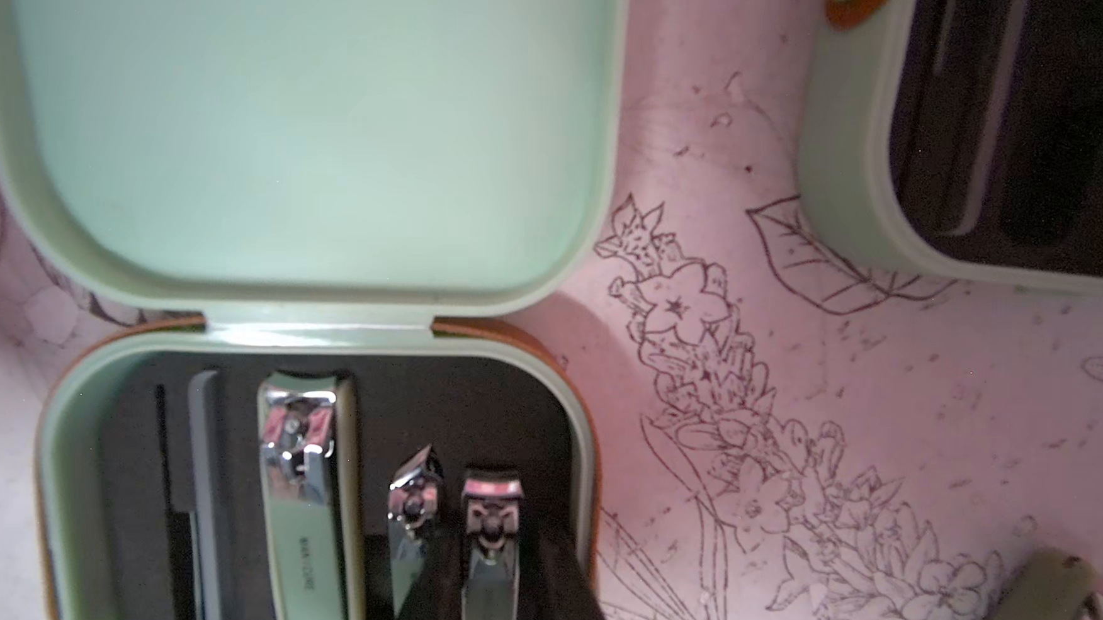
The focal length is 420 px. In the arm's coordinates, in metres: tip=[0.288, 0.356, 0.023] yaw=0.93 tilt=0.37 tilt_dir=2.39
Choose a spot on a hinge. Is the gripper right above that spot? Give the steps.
Hinge: pixel (323, 326)
Spot straight below the gripper: (499, 513)
Error right in the image ≈ -0.034 m
Error up in the image ≈ 0.048 m
Image right, in the arm's axes = (cos(yaw), sin(yaw)) = (cos(0.93), sin(0.93)) = (0.598, 0.802)
Image up, in the arm's axes = (-sin(yaw), cos(yaw)) = (-0.802, 0.598)
Move = error right · image right + error up · image up = -0.034 · (0.598, 0.802) + 0.048 · (-0.802, 0.598) = (-0.059, 0.001) m
New position = tip + move = (0.288, 0.356) + (-0.059, 0.001) = (0.229, 0.357) m
Distance to move = √((-0.059)² + 0.001²) = 0.059 m
Lined up (within 0.02 m)? 0.059 ≥ 0.02, so no
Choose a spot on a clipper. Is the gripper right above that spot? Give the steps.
Clipper: pixel (493, 510)
Spot straight below the gripper: (499, 513)
Error right in the image ≈ -0.002 m
Error up in the image ≈ 0.012 m
Image right, in the arm's axes = (cos(yaw), sin(yaw)) = (cos(0.93), sin(0.93)) = (0.598, 0.802)
Image up, in the arm's axes = (-sin(yaw), cos(yaw)) = (-0.802, 0.598)
Move = error right · image right + error up · image up = -0.002 · (0.598, 0.802) + 0.012 · (-0.802, 0.598) = (-0.011, 0.006) m
New position = tip + move = (0.288, 0.356) + (-0.011, 0.006) = (0.277, 0.362) m
Distance to move = √((-0.011)² + 0.006²) = 0.013 m
Lined up (within 0.02 m)? 0.013 < 0.02, so yes
